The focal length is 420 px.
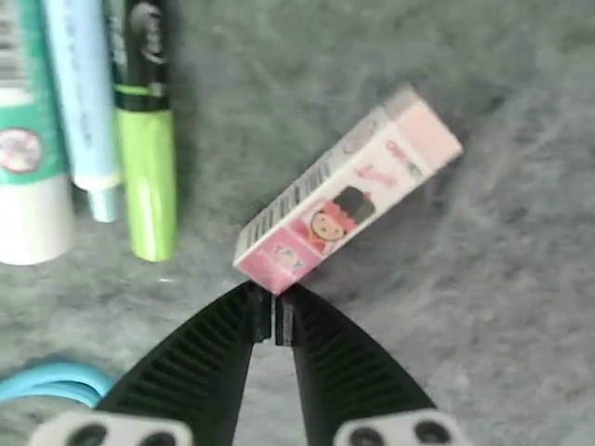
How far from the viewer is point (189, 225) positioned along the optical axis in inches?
4.73

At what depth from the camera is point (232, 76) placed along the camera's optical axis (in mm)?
101

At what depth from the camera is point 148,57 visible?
0.322 feet

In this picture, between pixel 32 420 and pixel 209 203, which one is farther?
pixel 32 420

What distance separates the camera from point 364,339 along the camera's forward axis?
0.103 metres

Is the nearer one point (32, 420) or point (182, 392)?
point (182, 392)

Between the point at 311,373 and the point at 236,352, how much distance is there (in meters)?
0.019

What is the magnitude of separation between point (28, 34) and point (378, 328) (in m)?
0.123

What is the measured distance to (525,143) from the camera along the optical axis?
10.9 centimetres

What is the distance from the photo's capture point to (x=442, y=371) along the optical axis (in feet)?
0.476

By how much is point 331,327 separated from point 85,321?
84 millimetres

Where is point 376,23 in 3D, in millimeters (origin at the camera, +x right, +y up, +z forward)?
(16, 45, 95)

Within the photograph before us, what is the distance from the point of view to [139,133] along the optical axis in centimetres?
10.2

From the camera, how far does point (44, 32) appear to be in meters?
0.092

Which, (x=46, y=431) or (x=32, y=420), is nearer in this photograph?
(x=46, y=431)

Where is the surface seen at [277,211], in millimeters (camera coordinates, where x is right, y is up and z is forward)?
(-8, 3, 114)

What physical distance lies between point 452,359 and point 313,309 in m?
0.061

